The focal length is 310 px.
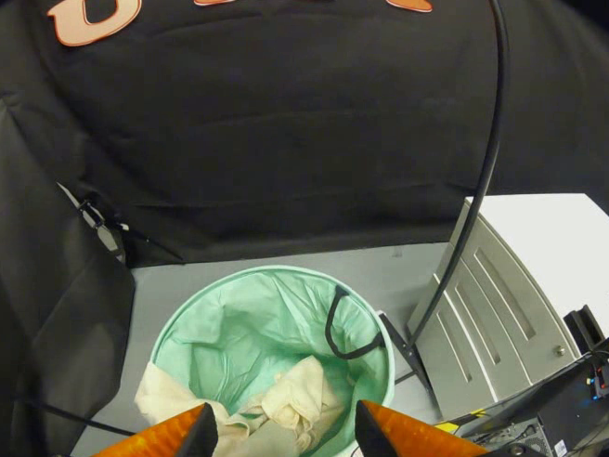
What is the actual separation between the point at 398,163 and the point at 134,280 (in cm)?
99.1

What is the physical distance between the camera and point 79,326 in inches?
26.06

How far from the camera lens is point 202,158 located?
2.543 ft

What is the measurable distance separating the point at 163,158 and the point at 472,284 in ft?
2.814

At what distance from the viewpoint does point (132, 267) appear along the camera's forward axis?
94.0 cm

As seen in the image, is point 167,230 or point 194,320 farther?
point 167,230

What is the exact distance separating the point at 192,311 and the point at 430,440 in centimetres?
46.8

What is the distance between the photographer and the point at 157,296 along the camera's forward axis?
877 mm

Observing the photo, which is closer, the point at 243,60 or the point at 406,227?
the point at 243,60

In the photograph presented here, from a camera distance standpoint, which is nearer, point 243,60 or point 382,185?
point 243,60

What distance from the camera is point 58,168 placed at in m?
0.654

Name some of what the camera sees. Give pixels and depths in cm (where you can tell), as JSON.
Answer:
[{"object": "grey floor", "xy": [198, 277], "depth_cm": 92.3}, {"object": "white cabinet", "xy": [501, 323], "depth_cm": 48.8}, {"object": "round mint-green laundry hamper", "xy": [250, 323]}, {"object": "cream garment", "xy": [264, 430]}, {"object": "black rack pole", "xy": [492, 147], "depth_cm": 41.5}]

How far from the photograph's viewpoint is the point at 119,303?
0.813 m

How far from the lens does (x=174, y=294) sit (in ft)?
2.882

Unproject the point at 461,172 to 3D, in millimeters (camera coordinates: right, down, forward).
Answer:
(561, -248, 948)

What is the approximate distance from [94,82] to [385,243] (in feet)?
3.495

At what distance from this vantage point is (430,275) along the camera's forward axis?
0.898m

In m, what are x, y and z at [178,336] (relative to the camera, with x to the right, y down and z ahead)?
(-0.220, 0.210, 0.455)
